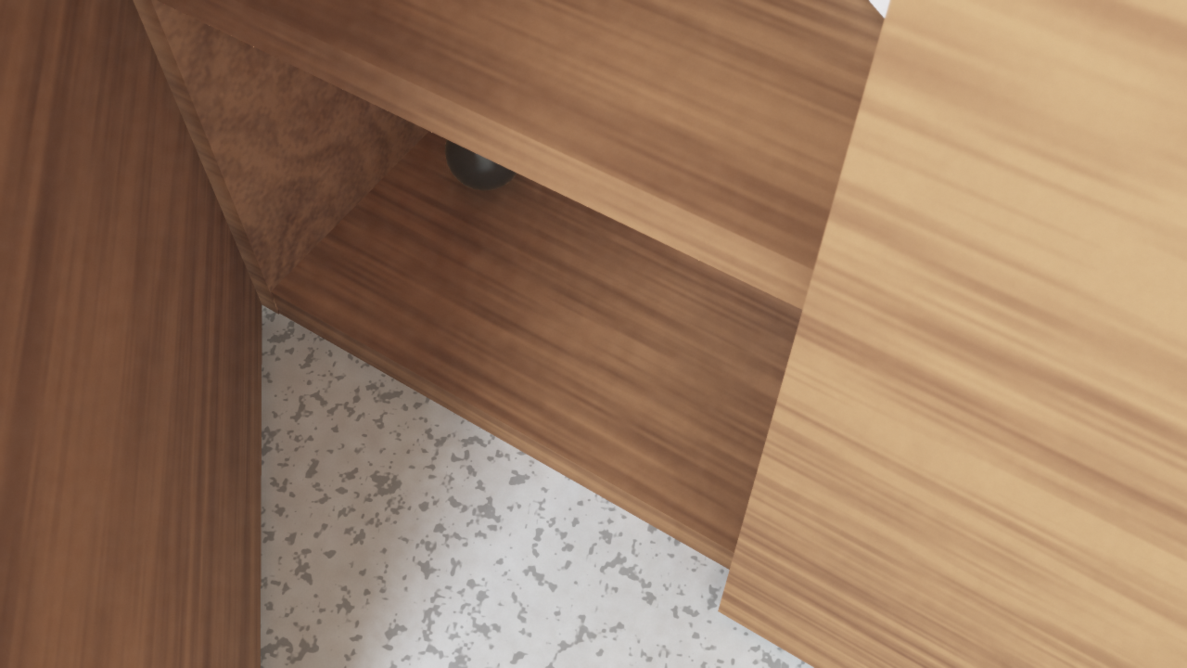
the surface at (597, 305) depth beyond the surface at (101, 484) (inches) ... 7
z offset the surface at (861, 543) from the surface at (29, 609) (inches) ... 3
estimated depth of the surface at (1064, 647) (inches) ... 9
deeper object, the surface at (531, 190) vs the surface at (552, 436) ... surface at (531, 190)
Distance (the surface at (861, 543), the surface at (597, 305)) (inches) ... 6
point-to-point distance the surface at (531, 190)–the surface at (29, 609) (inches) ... 10
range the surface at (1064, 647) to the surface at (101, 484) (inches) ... 8
